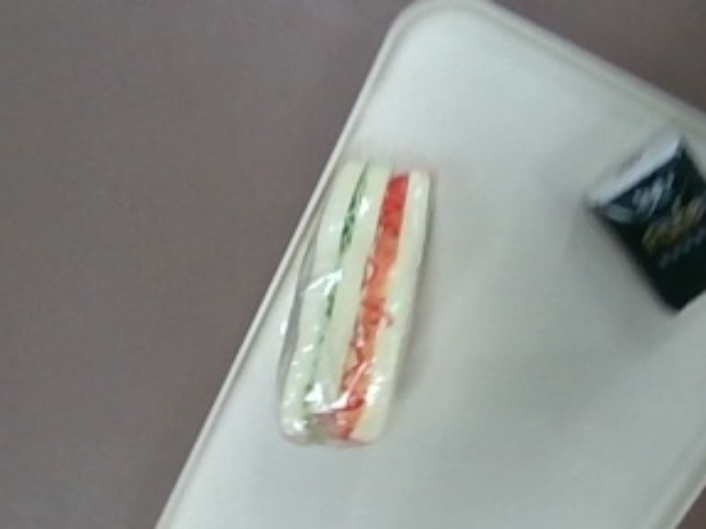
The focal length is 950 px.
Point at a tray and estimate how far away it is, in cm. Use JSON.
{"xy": [559, 485], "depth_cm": 54.0}
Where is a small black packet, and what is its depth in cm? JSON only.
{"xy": [675, 220], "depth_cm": 45.5}
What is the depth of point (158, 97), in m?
0.475
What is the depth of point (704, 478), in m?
0.535
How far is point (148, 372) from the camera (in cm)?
52.7
